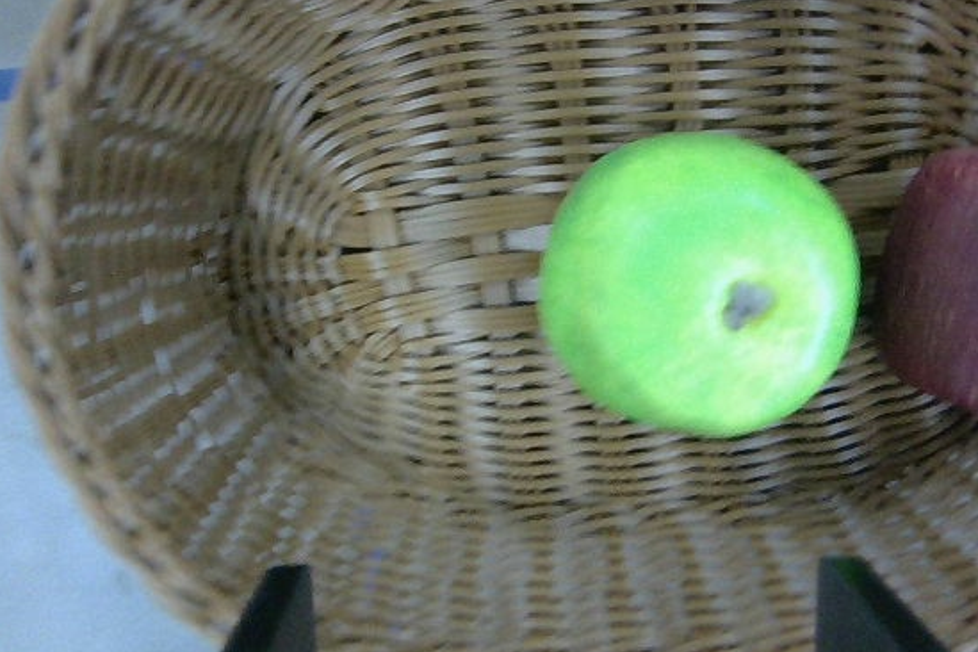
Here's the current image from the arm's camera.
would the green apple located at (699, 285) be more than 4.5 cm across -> yes
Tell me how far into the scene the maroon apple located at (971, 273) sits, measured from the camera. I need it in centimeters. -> 20.1 cm
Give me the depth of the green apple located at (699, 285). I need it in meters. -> 0.187 m
